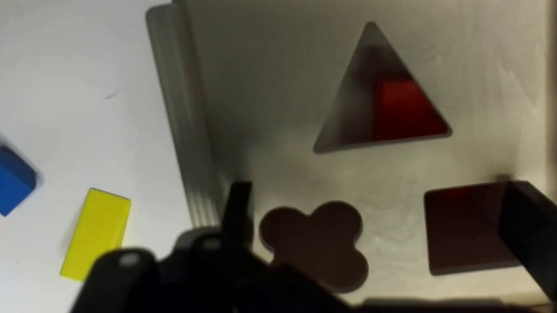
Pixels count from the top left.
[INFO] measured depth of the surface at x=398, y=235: 163 millimetres
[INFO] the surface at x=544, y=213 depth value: 131 millimetres
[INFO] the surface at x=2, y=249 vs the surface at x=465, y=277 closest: the surface at x=465, y=277
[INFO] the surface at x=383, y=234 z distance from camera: 163 millimetres
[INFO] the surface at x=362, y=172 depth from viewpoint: 158 millimetres
